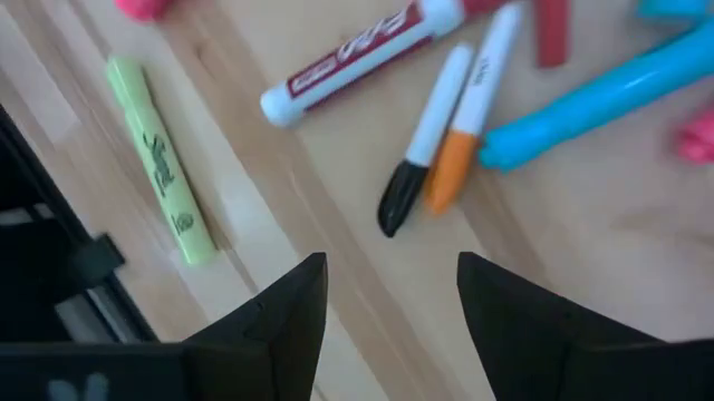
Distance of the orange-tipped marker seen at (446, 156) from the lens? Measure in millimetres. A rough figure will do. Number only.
152

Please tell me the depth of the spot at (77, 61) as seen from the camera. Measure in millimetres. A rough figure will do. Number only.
215

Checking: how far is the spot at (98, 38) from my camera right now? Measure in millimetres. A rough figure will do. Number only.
206

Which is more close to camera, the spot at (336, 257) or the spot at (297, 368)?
spot at (297, 368)

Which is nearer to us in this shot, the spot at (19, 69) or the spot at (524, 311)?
spot at (524, 311)

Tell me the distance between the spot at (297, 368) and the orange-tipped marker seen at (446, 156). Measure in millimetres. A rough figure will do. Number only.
107

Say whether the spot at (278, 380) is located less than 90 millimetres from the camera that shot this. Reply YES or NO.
YES.

